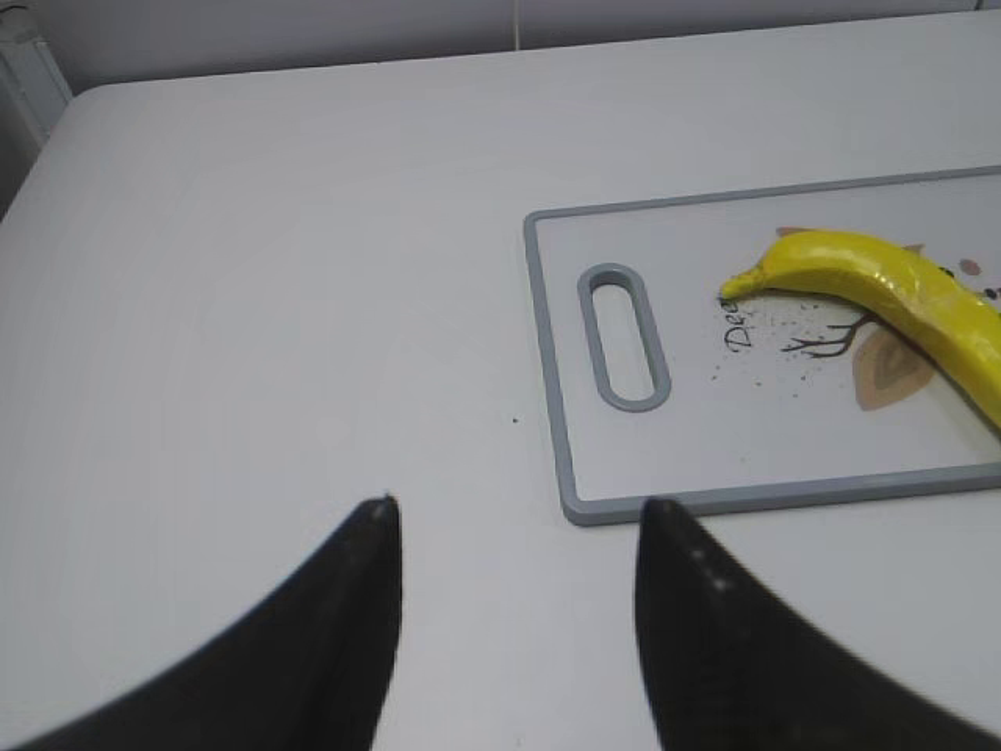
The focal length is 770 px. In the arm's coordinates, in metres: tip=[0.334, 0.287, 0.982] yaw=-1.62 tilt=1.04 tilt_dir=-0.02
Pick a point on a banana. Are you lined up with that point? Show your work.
Banana: pixel (864, 269)
Spot straight below the gripper: below the picture
Error right in the picture: about 0.185 m
Error up in the picture: about 0.253 m
Picture right, in the arm's axes = (cos(yaw), sin(yaw)) = (cos(-1.62), sin(-1.62)) = (-0.049, -0.999)
Picture up, in the arm's axes = (-sin(yaw), cos(yaw)) = (0.999, -0.049)
Move = error right * picture right + error up * picture up = 0.185 * (-0.049, -0.999) + 0.253 * (0.999, -0.049) = (0.244, -0.197) m
Goal = tip + move = (0.334, 0.287) + (0.244, -0.197) = (0.578, 0.090) m
Distance to move = sqrt(0.244^2 + (-0.197)^2) = 0.314 m
Lined up (within 0.02 m)? 0.314 >= 0.02, so no
